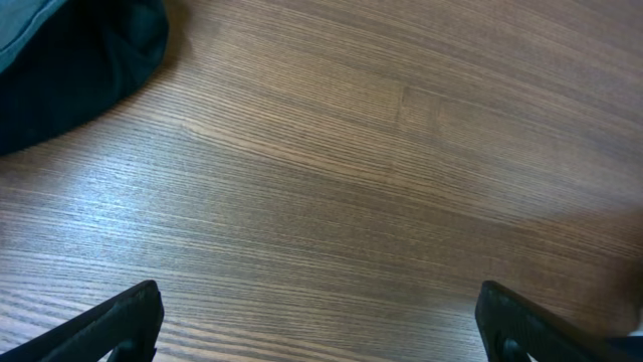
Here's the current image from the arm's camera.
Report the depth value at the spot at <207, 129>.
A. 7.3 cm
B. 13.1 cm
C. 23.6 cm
C
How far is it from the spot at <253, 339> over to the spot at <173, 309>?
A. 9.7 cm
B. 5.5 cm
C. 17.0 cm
B
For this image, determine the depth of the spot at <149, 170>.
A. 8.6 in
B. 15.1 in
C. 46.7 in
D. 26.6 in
A
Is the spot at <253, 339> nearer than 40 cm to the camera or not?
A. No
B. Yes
B
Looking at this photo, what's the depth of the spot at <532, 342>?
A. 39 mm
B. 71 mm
B
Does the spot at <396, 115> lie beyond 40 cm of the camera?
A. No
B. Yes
A
